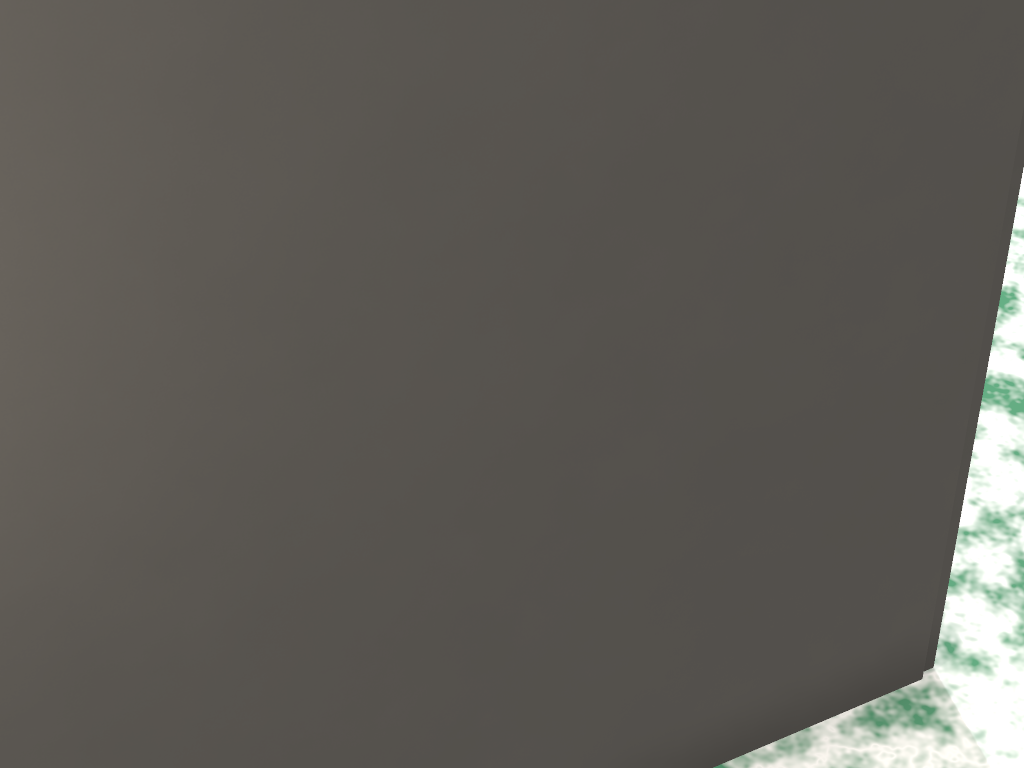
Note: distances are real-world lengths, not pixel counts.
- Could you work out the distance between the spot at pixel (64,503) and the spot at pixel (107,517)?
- 1.9 cm
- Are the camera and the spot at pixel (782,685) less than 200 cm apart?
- Yes
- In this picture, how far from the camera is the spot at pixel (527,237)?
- 91.0 cm
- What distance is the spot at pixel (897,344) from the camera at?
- 104.8 cm
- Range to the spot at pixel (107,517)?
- 88.5 cm
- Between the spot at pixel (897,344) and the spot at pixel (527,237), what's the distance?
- 20.4 cm
